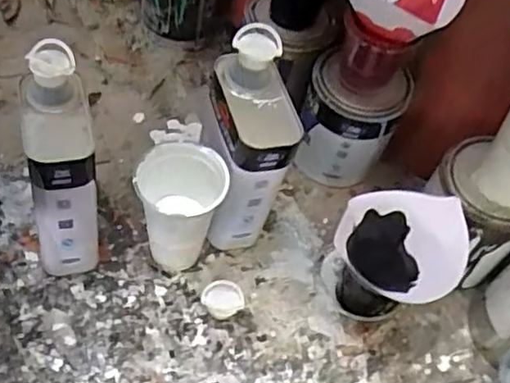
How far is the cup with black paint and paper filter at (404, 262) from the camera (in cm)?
62.8
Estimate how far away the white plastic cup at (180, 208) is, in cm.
63.3
